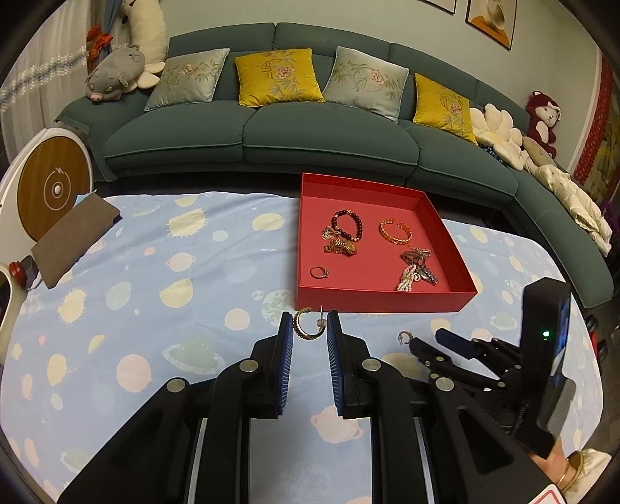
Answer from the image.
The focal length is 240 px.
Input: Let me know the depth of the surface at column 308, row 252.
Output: ~34.1 cm.
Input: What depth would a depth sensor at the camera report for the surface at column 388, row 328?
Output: ~27.4 cm.
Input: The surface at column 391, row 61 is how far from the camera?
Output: ~104.0 cm.
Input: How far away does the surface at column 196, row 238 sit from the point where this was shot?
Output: ~33.3 cm.
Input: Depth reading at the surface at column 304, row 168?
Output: ~90.4 cm.
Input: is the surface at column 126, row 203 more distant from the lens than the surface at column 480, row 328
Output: Yep.
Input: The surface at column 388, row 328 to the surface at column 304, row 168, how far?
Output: ~78.1 cm.
